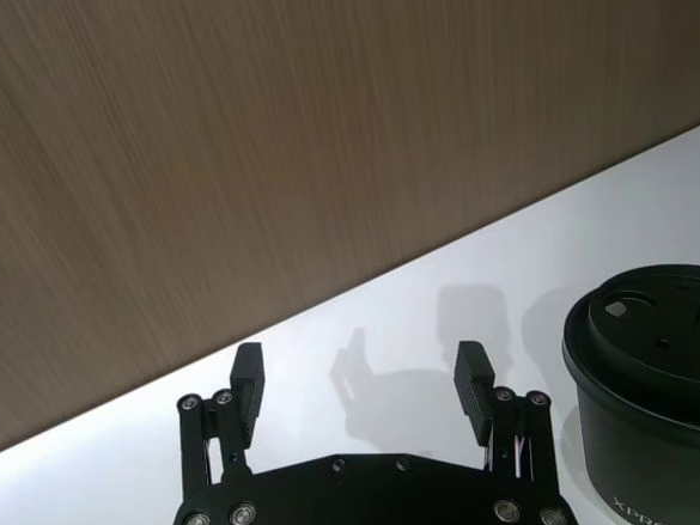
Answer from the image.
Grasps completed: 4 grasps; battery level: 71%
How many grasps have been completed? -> 4 grasps
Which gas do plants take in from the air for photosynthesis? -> Carbon dioxide
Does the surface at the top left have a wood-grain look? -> Yes, it does.
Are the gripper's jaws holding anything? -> No, they're empty.
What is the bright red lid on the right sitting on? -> The lid is black, not red; it's on a dark cup.
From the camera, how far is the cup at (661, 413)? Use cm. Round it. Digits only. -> 16
